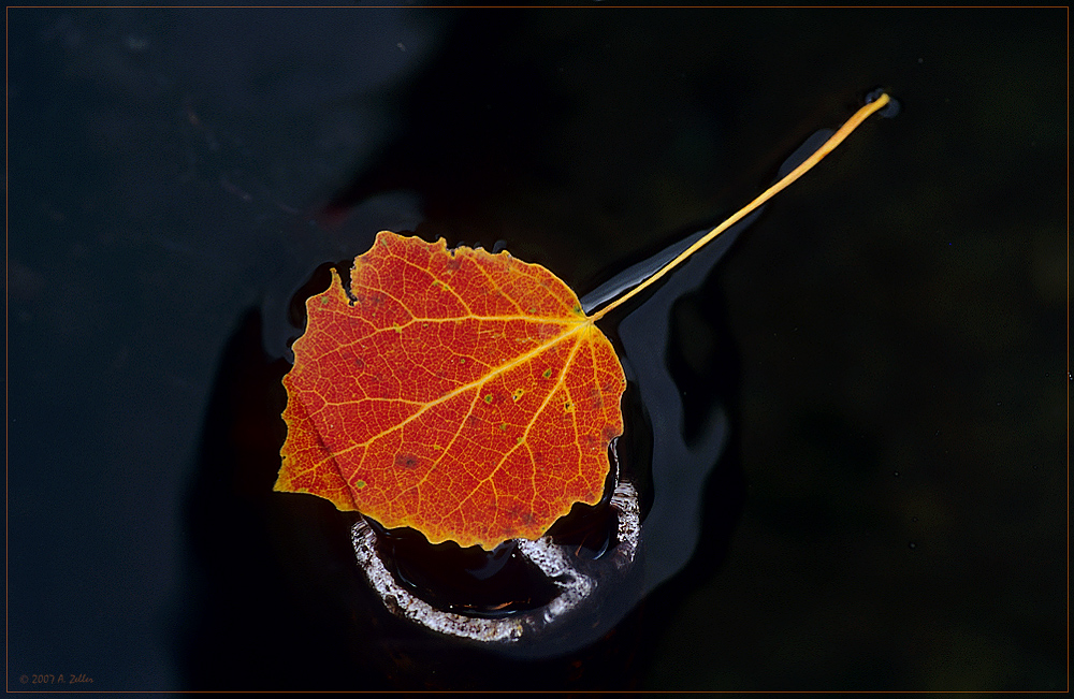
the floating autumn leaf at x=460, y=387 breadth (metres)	0.046
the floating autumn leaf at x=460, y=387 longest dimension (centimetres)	9.8
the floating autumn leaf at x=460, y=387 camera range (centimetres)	9.0
